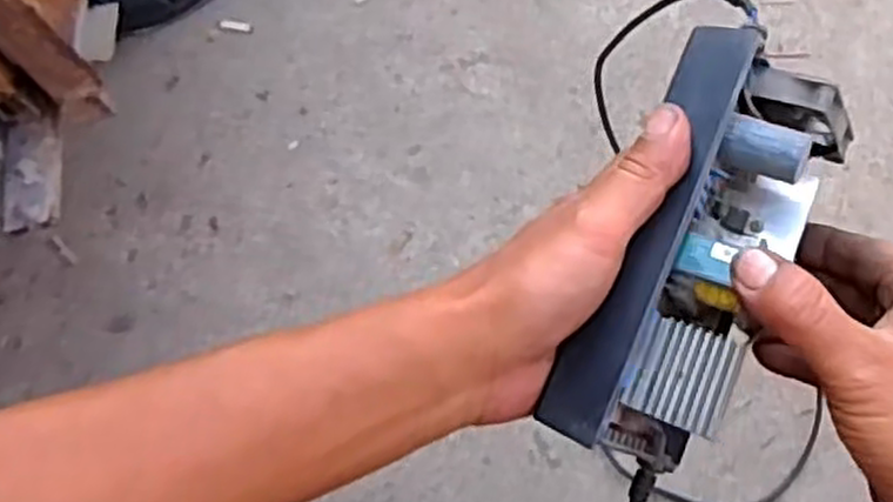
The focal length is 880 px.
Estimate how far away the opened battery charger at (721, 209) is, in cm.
38.8
